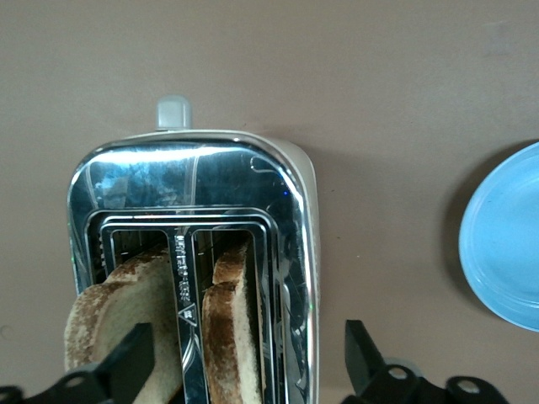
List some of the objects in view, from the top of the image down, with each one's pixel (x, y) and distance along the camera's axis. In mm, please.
silver toaster: [190, 191]; 183 mm
blue plate: [498, 241]; 331 mm
bread slice: [140, 289]; 193 mm
bread slice: [230, 349]; 169 mm

